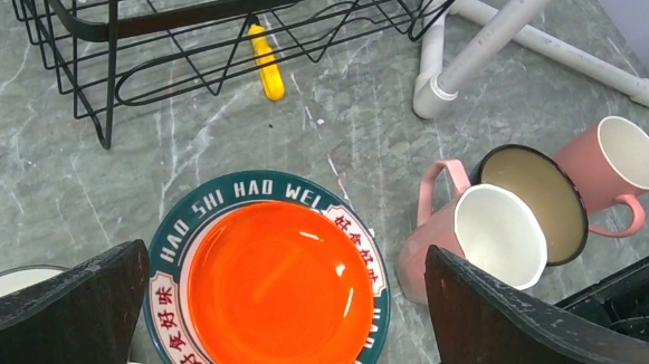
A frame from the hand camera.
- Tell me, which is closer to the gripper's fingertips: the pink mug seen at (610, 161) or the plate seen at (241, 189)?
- the plate
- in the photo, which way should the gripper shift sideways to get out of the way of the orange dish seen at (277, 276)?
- right
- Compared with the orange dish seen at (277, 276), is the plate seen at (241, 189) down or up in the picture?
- up
